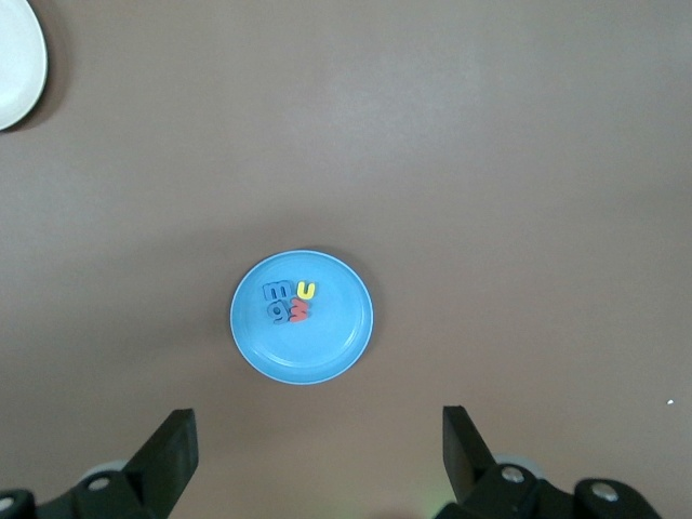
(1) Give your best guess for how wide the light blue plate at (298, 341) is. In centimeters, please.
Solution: About 19.6 cm.
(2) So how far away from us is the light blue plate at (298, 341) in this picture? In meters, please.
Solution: About 0.607 m.
